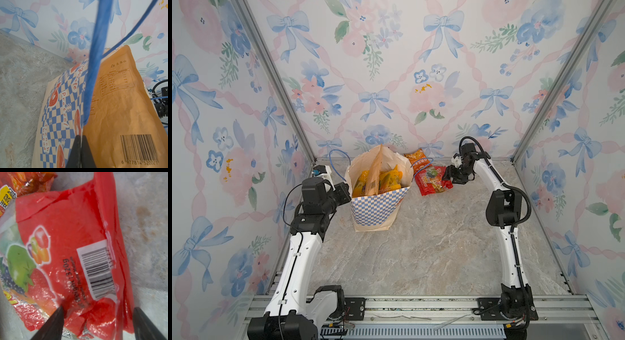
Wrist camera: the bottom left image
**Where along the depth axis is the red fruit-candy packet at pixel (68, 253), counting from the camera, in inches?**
Close to 3.1 inches.

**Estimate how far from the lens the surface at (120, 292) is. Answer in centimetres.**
It's about 7.7 centimetres away.

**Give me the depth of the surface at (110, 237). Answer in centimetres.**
Around 7.0 centimetres.

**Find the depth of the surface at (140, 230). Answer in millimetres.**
96 millimetres, roughly.

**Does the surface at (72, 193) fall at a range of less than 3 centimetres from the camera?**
No.

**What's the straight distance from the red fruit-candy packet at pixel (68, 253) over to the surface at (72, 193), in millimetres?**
approx 38 millimetres

